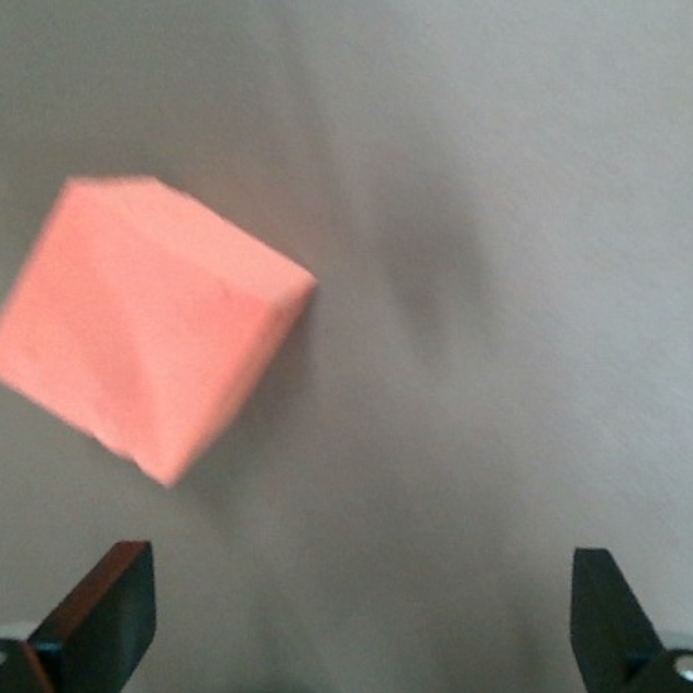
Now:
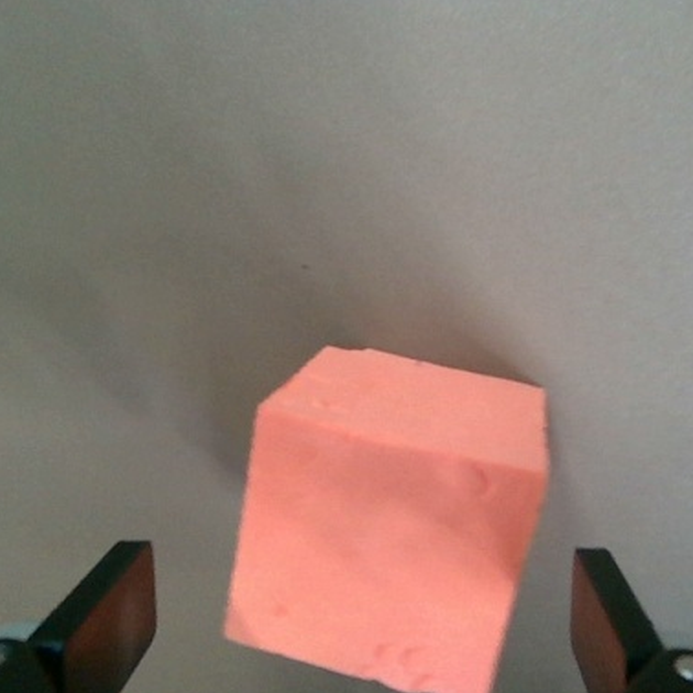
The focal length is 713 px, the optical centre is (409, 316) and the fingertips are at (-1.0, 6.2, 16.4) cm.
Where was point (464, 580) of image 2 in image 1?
[189, 371]
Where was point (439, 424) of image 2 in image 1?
[211, 254]
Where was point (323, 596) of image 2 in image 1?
[71, 353]
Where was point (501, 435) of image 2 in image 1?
[255, 276]
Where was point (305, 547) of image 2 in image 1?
[68, 308]
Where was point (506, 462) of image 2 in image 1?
[247, 288]
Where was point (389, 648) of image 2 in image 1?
[111, 410]
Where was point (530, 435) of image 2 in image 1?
[279, 286]
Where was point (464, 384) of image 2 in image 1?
[250, 244]
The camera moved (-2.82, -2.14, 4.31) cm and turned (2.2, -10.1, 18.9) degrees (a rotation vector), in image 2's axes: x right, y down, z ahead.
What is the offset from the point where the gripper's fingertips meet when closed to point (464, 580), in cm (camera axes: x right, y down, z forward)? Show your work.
Match in image 1: (189, 371)
Lens distortion: small
Corrected for the turn = (189, 371) rotated by (-2.2, 10.1, -18.9) degrees = (351, 442)
Parallax in y = 442 - 580 = -138 px
Pixels from centre = 442 - 316 = 126 px
Depth = (focal length * move down - pixels from centre * move ahead) / parallax = (713 * (-2.14) - 126 * 4.31) / (-138) = (-1525.82 - 543.06) / (-138) = -2068.88 / (-138) = 15.0 cm
Right of the camera = (x - centre x) * depth / focal length = (464 - 409) * 15.0 / 713 = 1.2 cm
Down from the camera = (y - centre y) * depth / focal length = (580 - 316) * 15.0 / 713 = 5.6 cm
From the fingertips = (right, down, depth) - fingertips = (1.2, 5.6, 15.0) - (-1.0, 6.2, 16.4) = (2.2, -0.6, -1.4) cm
Between the fingers? maybe
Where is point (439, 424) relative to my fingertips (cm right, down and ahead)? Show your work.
Match in image 1: (211, 254)
Lens distortion: small
Corrected for the turn = (211, 254) rotated by (-2.2, 10.1, -18.9) degrees = (335, 328)
Parallax in x = 335 - 439 = -104 px
Pixels from centre = 335 - 409 = -74 px
Depth = (focal length * move right - pixels from centre * move ahead) / parallax = (713 * (-2.82) - (-74) * 4.31) / (-104) = (-2010.66 - (-318.94)) / (-104) = -1691.72 / (-104) = 16.3 cm
Right of the camera = (x - centre x) * depth / focal length = (439 - 409) * 16.3 / 713 = 0.7 cm
Down from the camera = (y - centre y) * depth / focal length = (424 - 316) * 16.3 / 713 = 2.5 cm
From the fingertips = (right, down, depth) - fingertips = (0.7, 2.5, 16.3) - (-1.0, 6.2, 16.4) = (1.7, -3.7, -0.1) cm
Between the fingers? no
